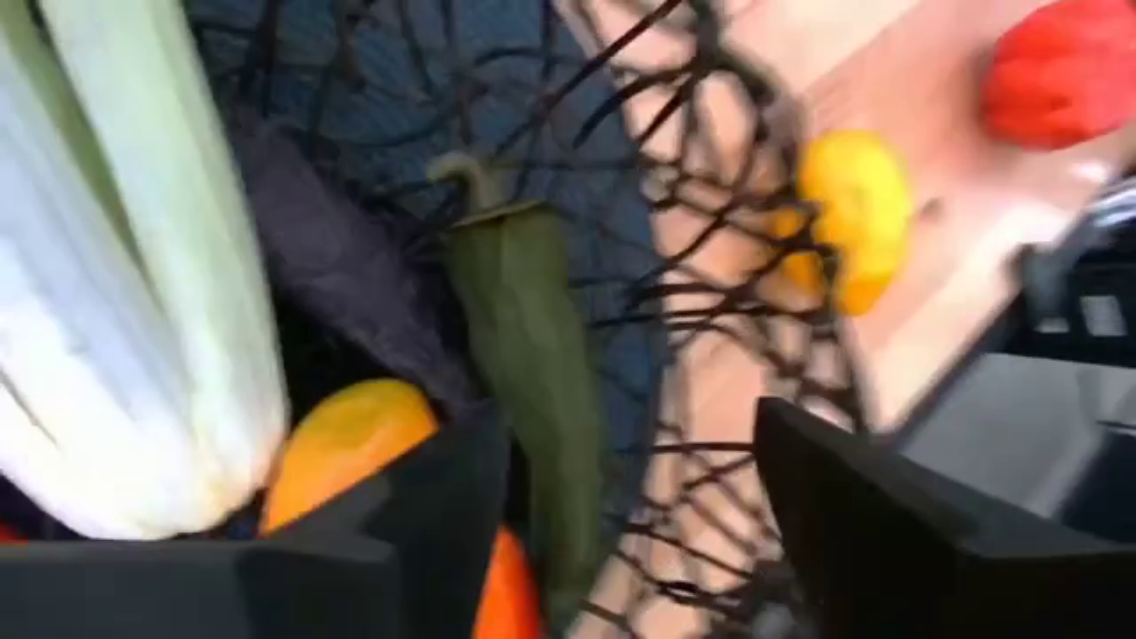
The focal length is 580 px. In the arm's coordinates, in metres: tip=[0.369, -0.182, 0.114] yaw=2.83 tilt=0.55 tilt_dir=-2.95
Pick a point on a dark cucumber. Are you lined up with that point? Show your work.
Dark cucumber: pixel (528, 357)
Where the gripper would land: (502, 374)
Offset right in the image: about 0.007 m
Offset up in the image: about 0.005 m
Image right, in the arm's axes = (cos(yaw), sin(yaw)) = (cos(2.83), sin(2.83)) = (-0.952, 0.307)
Image up, in the arm's axes = (-sin(yaw), cos(yaw)) = (-0.307, -0.952)
Move = offset right * image right + offset up * image up = 0.007 * (-0.952, 0.307) + 0.005 * (-0.307, -0.952) = (-0.008, -0.003) m
New position = tip + move = (0.369, -0.182) + (-0.008, -0.003) = (0.361, -0.185) m
Distance to move = sqrt((-0.008)^2 + (-0.003)^2) = 0.009 m
Lined up (within 0.02 m)? 0.009 < 0.02, so yes
